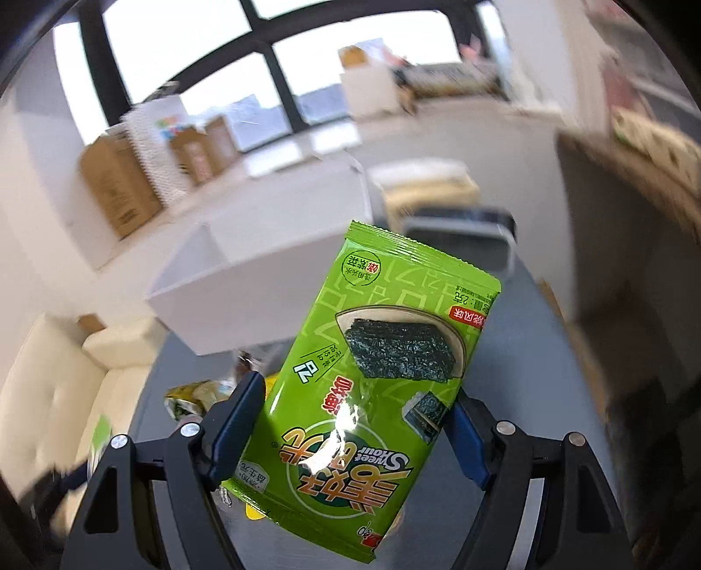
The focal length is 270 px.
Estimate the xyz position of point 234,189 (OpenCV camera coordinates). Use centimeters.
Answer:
(-23.1, -23.8, 49.1)

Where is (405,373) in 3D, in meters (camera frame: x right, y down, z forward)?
(0.023, 0.027, 0.099)

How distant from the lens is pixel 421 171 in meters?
0.310

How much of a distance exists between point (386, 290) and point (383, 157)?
1.427 feet

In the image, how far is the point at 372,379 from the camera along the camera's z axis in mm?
100

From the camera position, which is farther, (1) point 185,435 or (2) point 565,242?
(2) point 565,242

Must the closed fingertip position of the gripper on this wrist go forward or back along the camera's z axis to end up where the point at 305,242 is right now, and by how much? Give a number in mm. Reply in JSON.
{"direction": "forward", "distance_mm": 98}

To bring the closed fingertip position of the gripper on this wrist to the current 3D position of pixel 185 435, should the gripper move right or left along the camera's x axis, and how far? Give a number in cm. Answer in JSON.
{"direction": "left", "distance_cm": 5.1}

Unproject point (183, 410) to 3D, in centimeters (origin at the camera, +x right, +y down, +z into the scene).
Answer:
(-18.5, 12.2, 25.0)

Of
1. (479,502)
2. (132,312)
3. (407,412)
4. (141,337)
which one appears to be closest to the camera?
(407,412)

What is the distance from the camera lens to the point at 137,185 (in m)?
0.623

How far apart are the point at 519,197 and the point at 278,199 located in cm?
50.8

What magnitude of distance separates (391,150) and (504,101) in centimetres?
53.1

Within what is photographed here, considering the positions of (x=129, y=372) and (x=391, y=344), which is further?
(x=129, y=372)

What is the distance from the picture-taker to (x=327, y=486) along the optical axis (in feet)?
0.287

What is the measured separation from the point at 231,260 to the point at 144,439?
0.350 m

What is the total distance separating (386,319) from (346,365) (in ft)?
0.079

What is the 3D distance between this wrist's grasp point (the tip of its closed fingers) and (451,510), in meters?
0.142

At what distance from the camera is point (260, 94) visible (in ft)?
2.514

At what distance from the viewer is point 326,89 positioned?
773mm

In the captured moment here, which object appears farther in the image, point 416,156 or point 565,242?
point 565,242

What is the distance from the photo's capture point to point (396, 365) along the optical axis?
10.0 centimetres

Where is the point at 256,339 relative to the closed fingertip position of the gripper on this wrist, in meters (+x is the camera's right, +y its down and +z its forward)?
(-0.111, 0.008, 0.192)

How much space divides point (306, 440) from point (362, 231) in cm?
9.7

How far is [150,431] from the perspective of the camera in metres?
0.268

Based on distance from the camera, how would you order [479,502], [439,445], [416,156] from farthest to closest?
[416,156]
[439,445]
[479,502]

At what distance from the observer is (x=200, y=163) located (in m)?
0.718
